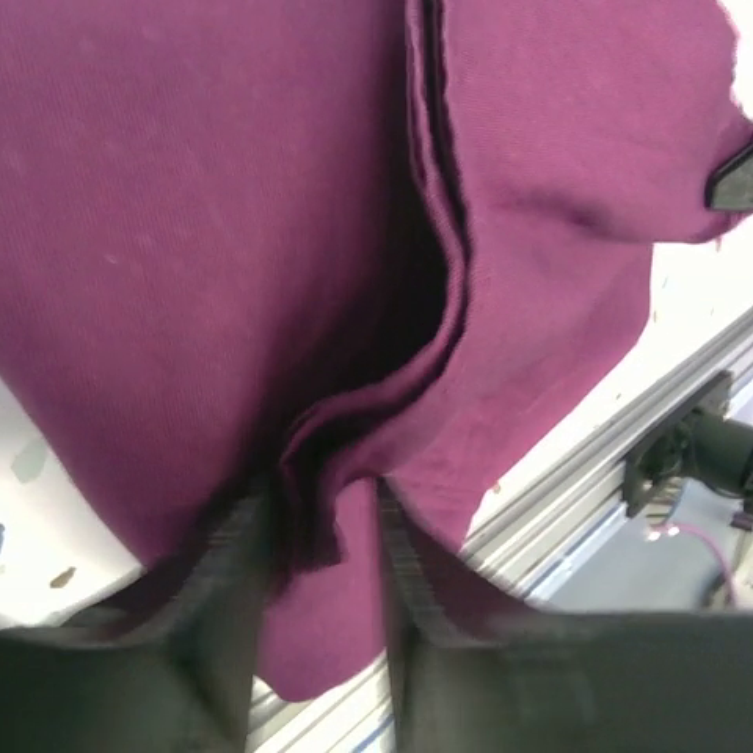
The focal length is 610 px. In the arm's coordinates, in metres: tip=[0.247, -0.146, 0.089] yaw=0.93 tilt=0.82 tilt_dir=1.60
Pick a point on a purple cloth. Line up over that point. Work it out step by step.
Purple cloth: at (168, 204)
Spot straight below the gripper: (177, 386)
Offset right in the image ~ -0.028 m
Offset up in the image ~ 0.065 m
Image right, in the arm's axes = (cos(yaw), sin(yaw)) = (cos(0.93), sin(0.93)) = (0.598, 0.802)
Image up, in the arm's axes = (-sin(yaw), cos(yaw)) = (-0.802, 0.598)
Move = offset right * image right + offset up * image up = -0.028 * (0.598, 0.802) + 0.065 * (-0.802, 0.598) = (-0.069, 0.016) m
New position = tip + move = (0.247, -0.146) + (-0.069, 0.016) = (0.178, -0.130) m
Length of the move = sqrt((-0.069)**2 + 0.016**2) = 0.071 m
Lined up before the move (within 0.02 m)? 0.071 >= 0.02, so no
